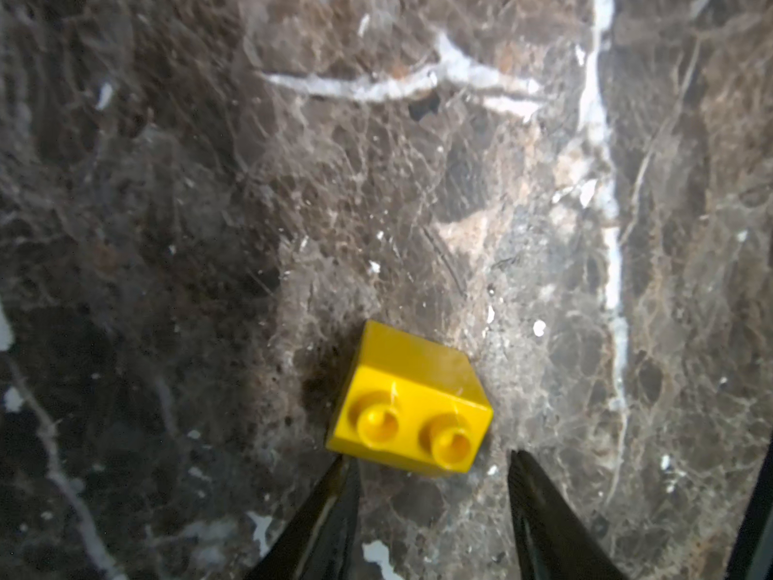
From the end effector fingertips to the yellow brick it is 34 millimeters.
